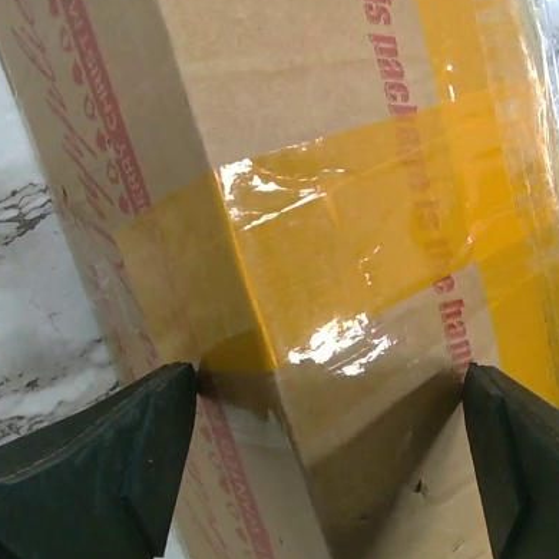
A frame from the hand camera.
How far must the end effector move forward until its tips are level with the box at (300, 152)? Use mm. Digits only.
24
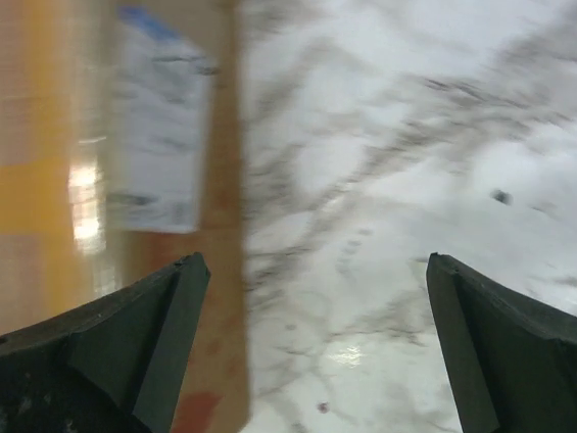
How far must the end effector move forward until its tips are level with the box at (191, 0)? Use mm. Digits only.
208
